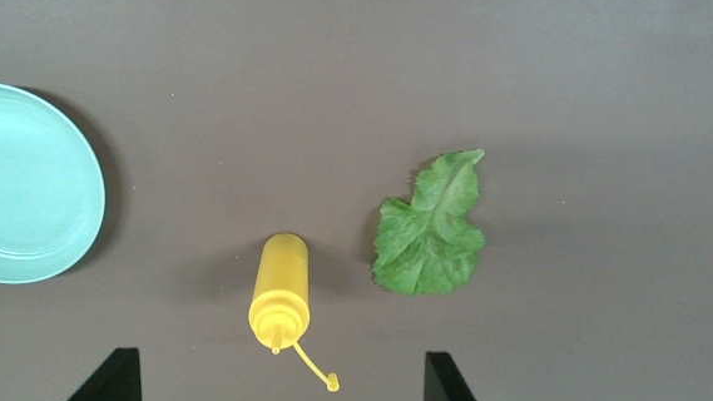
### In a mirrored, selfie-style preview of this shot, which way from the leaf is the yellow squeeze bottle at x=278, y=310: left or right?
right

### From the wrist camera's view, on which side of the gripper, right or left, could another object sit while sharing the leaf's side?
right

